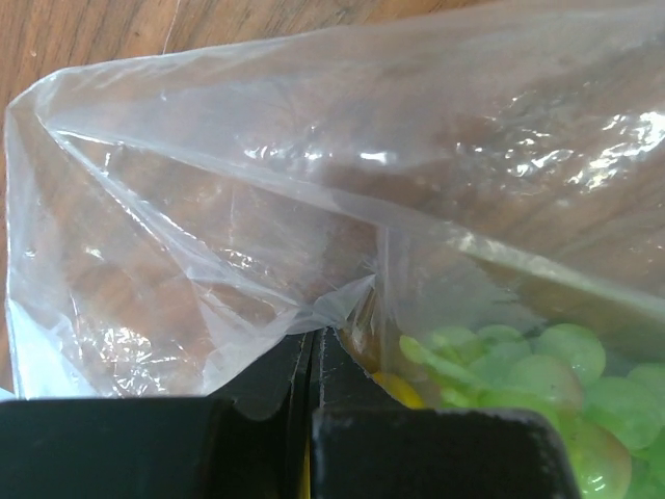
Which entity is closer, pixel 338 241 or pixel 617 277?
pixel 617 277

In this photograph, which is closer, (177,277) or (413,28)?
(413,28)

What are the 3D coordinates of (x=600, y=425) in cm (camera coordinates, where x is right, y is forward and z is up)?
(5.9, 9.1, -3.9)

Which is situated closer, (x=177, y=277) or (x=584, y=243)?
(x=584, y=243)

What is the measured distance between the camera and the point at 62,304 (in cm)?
17.7

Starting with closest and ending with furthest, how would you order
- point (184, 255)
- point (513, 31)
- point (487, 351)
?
point (513, 31) < point (487, 351) < point (184, 255)

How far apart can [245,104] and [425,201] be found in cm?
4.8

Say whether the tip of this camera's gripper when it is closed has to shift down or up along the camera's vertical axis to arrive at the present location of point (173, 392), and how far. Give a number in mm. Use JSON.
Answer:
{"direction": "down", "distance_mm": 34}

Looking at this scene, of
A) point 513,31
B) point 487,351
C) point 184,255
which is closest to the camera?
point 513,31

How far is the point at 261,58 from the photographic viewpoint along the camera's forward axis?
9.0 centimetres

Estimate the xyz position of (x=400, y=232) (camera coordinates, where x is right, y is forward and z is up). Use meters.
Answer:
(0.015, 0.101, 0.005)

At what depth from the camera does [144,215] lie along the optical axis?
0.132 metres

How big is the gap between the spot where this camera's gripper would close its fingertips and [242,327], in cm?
2.7

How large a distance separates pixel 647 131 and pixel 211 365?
0.147m

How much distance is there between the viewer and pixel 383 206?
0.098m

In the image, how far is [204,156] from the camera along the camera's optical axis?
0.353 ft

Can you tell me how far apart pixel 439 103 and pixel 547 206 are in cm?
3.1

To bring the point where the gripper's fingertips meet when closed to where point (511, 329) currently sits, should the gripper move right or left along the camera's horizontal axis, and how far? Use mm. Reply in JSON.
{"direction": "right", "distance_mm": 51}

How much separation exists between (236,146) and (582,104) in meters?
0.077

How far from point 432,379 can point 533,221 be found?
0.051 m

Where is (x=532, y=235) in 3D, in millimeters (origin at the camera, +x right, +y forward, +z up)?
(42, 88, 4)

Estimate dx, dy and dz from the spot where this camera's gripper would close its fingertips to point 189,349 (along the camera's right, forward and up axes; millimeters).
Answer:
(-50, 8, -13)

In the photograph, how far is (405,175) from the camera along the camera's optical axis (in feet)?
0.299

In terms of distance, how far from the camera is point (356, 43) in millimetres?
81

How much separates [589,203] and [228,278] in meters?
0.101

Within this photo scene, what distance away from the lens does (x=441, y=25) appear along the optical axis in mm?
75

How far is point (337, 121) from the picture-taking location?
0.297ft
